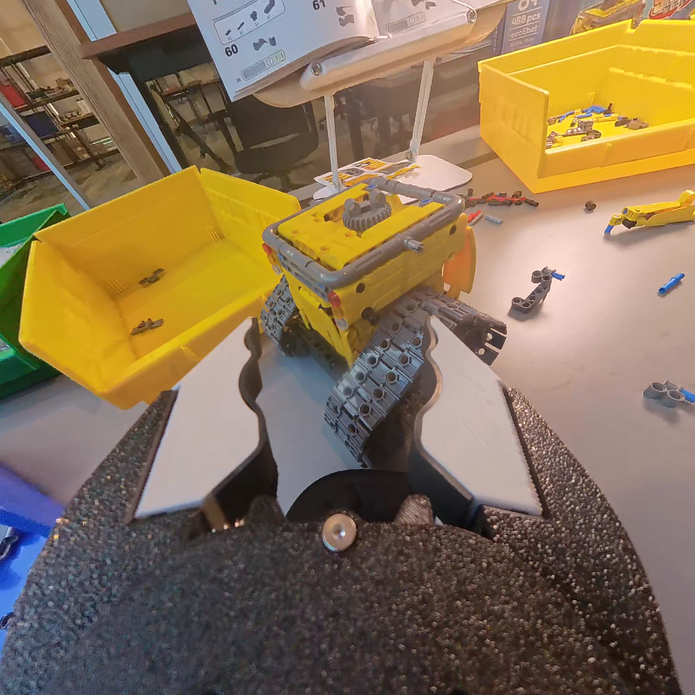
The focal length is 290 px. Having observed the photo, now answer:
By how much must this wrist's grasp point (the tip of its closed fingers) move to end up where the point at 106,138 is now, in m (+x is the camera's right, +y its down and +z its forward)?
(-4.069, -3.511, 4.765)

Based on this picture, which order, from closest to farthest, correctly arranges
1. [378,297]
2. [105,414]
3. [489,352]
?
[378,297] → [489,352] → [105,414]

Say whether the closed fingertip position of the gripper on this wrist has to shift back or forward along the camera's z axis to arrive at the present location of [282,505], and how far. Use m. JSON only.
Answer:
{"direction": "forward", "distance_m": 0.032}

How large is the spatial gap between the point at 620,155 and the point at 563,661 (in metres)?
0.450

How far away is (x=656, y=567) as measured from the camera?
131mm

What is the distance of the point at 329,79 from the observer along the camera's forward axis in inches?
12.53

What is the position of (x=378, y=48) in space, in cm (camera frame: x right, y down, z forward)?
(3.3, -31.8, 31.0)

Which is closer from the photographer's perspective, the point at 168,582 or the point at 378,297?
the point at 168,582

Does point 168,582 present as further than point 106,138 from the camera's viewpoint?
No

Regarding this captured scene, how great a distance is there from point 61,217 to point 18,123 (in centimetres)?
370.0

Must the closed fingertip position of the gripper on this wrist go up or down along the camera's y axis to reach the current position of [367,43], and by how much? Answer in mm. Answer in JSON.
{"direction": "up", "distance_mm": 315}

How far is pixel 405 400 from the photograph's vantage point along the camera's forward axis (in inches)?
7.81

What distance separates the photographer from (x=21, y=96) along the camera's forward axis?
12.899ft

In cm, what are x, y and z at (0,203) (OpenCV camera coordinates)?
(-494.6, -205.3, 416.1)

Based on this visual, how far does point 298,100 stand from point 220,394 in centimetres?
38.0

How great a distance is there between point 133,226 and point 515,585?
0.516 meters

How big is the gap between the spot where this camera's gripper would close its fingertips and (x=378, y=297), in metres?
0.020

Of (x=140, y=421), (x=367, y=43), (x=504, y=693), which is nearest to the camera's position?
(x=504, y=693)

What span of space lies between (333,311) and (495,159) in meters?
0.479

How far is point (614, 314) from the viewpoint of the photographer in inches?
8.81

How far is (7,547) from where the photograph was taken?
194 mm

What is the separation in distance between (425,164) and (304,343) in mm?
430

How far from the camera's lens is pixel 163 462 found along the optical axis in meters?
0.068

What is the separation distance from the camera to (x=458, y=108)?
0.568 meters

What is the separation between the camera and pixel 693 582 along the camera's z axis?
12.6 cm

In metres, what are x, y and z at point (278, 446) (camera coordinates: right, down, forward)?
(-0.050, 0.072, 0.211)
